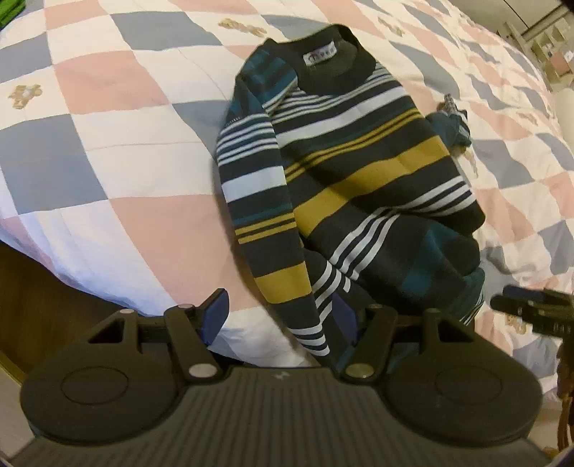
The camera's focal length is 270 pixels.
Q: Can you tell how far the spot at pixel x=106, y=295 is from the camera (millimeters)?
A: Approximately 238 mm.
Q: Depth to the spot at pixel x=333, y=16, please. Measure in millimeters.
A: Approximately 411 mm.
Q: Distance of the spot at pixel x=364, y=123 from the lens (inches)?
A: Approximately 12 in.
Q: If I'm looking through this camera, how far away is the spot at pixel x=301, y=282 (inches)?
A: Approximately 10 in.
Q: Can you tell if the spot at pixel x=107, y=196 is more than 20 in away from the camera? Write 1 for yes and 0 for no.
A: 0
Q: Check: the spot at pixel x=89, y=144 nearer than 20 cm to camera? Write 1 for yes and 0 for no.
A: 0
